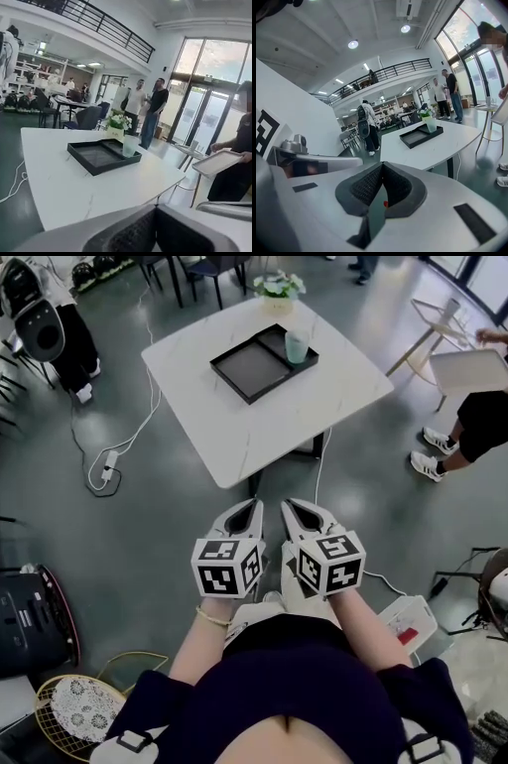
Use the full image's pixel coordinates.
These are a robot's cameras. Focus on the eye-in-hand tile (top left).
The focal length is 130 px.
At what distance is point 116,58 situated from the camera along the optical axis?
4497 mm

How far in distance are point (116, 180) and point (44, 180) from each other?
0.794ft

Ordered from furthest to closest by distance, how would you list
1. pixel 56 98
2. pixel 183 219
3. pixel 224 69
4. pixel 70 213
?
pixel 224 69
pixel 56 98
pixel 70 213
pixel 183 219

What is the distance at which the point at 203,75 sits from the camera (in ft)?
13.07

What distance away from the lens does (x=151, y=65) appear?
209.07 inches

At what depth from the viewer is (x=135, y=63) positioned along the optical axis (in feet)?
16.32

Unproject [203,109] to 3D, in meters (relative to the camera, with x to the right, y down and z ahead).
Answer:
(2.556, -0.613, 3.919)

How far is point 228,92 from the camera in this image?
131.42 inches

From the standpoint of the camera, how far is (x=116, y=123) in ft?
2.95

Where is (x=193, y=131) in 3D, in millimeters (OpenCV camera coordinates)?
(2287, 173, 4061)

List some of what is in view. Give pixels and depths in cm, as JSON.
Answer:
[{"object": "cup", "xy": [130, 145], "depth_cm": 61.8}]

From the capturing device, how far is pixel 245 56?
2.94 m

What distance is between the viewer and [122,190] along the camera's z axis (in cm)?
41.7

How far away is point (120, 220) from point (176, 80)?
5.30 m

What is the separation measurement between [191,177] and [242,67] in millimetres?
3872

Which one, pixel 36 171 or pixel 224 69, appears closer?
pixel 36 171

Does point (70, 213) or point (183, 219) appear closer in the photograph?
point (183, 219)

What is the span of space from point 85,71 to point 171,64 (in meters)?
3.62
